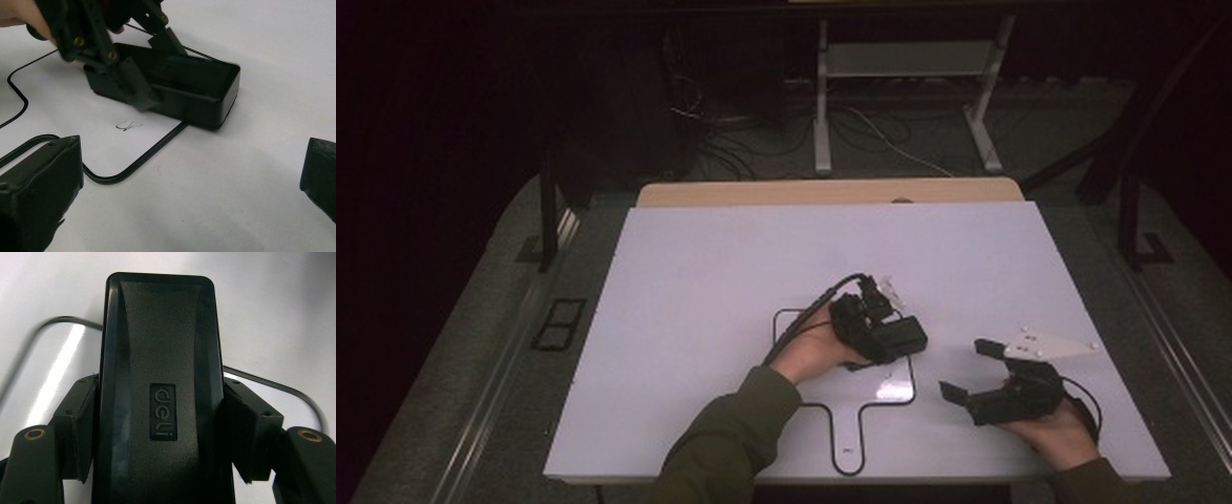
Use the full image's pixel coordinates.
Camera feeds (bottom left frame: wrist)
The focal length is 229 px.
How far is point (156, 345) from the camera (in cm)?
8.6
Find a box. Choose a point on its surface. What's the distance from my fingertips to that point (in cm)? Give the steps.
Where the fingertips would meet: at (156, 393), depth ≈ 11.4 cm
Box: at (158, 389), depth ≈ 8.1 cm
Forward = object depth − fingertip depth = 8.1 − 11.4 = -3.3 cm
Right of the fingertips ≈ -0.2 cm
Down from the fingertips ≈ -0.4 cm
Straight-line distance = √(forward² + right² + down²) = √((-3.3)² + (-0.2)² + (-0.4)²) = 3.3 cm
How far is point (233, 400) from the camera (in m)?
0.08
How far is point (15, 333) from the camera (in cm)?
12.9
